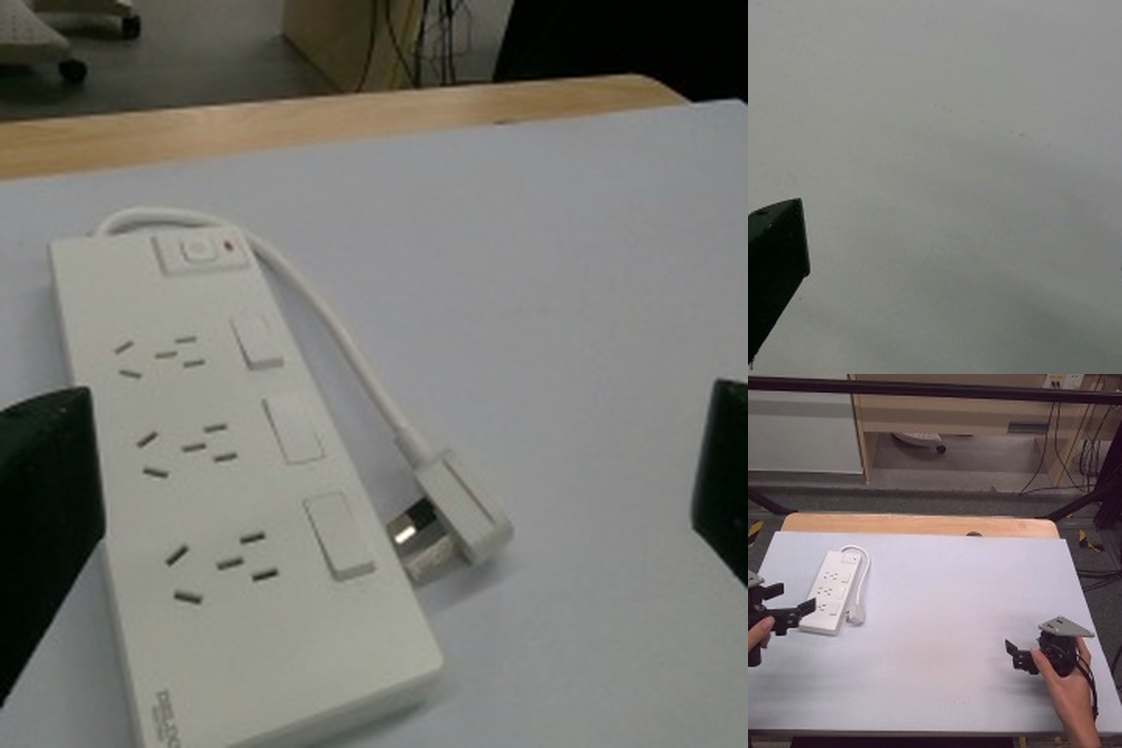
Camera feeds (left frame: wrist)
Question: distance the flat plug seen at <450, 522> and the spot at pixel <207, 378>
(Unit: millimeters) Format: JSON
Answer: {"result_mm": 101}

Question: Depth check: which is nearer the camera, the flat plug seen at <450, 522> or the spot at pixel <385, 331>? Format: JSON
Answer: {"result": "flat plug seen at <450, 522>"}

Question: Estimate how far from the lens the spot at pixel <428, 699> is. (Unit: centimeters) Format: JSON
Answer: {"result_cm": 21.1}

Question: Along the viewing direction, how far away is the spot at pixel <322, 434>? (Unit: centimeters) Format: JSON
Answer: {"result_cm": 24.0}

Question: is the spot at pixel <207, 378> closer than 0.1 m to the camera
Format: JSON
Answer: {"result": false}

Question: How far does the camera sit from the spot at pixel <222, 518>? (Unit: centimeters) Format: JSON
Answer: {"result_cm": 20.9}

